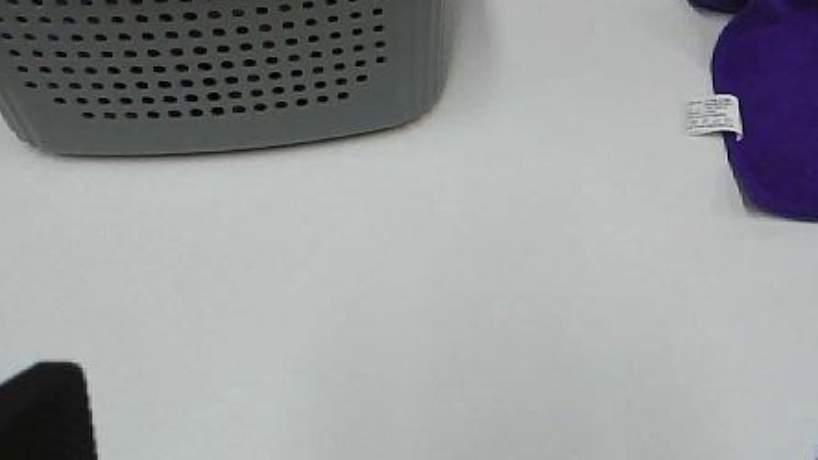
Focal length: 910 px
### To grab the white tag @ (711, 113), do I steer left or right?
right

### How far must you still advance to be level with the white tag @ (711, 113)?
14.9 inches

